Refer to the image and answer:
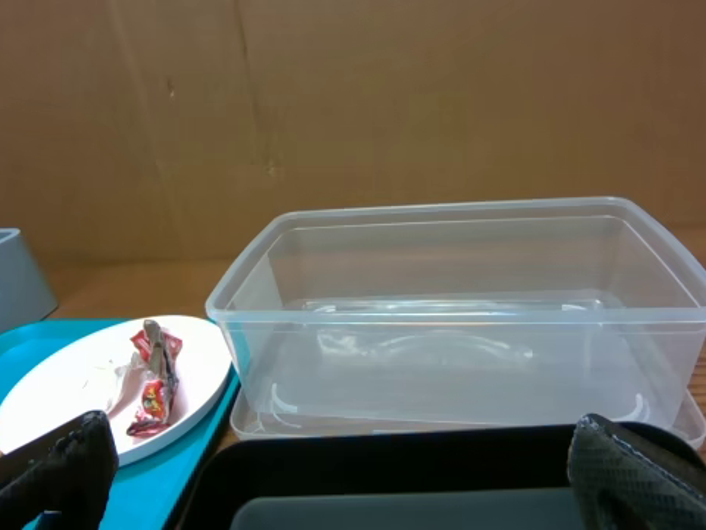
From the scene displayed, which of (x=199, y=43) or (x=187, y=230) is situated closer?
(x=199, y=43)

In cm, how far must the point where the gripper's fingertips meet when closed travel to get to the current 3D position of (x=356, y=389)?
26.1

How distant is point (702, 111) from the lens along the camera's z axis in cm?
53.3

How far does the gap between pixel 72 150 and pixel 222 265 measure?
0.805ft

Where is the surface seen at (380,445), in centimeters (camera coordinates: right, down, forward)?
(1.6, 10.6, 28.2)

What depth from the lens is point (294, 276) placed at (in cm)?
47.3

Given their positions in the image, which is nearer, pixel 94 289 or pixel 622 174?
pixel 622 174

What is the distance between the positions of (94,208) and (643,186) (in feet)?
2.322

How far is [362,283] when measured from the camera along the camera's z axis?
18.95 inches

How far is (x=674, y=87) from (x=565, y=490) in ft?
1.523

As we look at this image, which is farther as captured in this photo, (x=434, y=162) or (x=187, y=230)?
(x=187, y=230)

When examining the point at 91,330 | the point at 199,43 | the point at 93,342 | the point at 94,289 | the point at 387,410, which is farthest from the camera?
the point at 94,289

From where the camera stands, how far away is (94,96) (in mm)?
576

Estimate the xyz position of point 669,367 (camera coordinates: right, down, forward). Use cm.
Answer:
(18.7, 6.0, 28.5)

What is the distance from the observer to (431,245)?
45.3 cm

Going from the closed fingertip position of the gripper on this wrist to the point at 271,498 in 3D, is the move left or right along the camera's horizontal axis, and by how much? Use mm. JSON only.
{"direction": "left", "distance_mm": 49}

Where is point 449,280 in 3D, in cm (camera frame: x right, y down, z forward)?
(9.3, 1.5, 46.7)

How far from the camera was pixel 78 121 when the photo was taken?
593 mm

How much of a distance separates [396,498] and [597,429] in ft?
0.757

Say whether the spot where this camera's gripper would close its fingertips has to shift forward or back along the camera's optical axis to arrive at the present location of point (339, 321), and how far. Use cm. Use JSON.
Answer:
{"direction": "forward", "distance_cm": 19.8}

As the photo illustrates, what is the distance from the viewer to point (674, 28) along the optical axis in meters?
0.498

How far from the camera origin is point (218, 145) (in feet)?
1.938

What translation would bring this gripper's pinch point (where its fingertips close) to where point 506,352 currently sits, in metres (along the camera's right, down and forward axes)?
(0.097, 0.019, 0.201)

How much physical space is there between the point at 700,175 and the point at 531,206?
0.957 ft

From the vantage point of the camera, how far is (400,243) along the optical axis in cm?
45.6

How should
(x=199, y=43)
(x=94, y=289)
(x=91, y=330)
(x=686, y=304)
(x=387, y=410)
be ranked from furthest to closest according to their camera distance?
(x=94, y=289), (x=199, y=43), (x=91, y=330), (x=387, y=410), (x=686, y=304)

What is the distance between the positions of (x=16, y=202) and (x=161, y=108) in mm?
273
